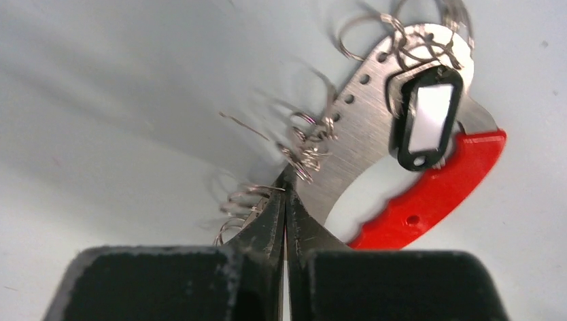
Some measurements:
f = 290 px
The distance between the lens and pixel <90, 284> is 0.032 m.
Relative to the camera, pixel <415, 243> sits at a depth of 0.174 m.
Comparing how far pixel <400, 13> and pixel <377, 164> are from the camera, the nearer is pixel <400, 13>.
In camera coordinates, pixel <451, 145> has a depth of 0.134 m.
